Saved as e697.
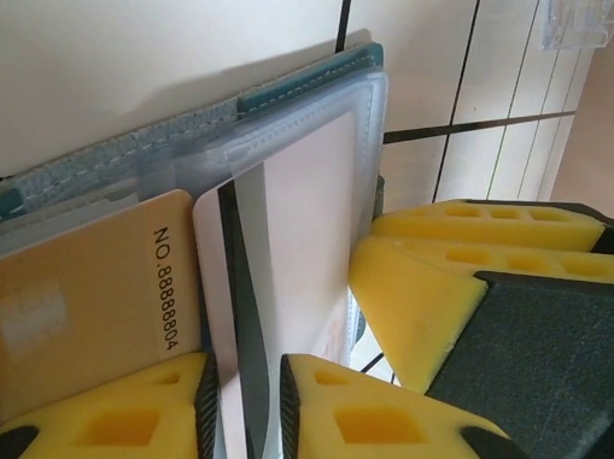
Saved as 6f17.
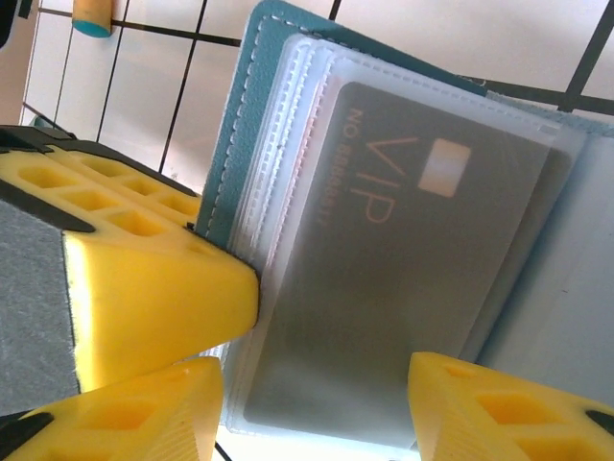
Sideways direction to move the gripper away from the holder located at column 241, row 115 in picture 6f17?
right

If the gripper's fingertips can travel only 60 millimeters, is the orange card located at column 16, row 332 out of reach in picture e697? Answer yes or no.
no

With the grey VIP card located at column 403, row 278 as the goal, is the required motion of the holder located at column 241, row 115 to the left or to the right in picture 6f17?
right

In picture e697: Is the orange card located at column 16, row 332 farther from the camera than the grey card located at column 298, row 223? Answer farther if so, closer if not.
closer

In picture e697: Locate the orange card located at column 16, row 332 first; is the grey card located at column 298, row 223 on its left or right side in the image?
right

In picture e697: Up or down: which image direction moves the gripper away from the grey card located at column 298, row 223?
down

